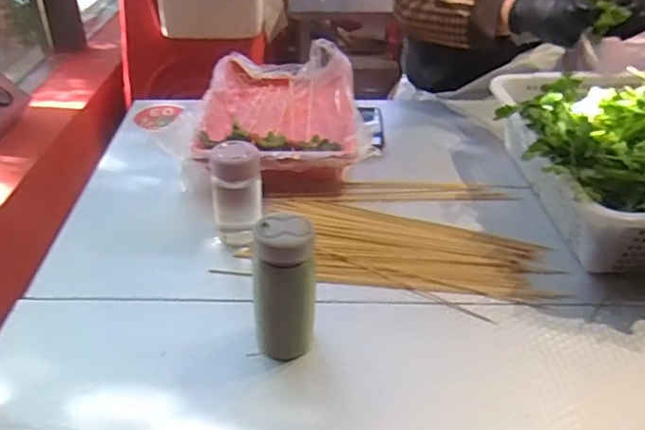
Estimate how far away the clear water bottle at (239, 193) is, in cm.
78.0
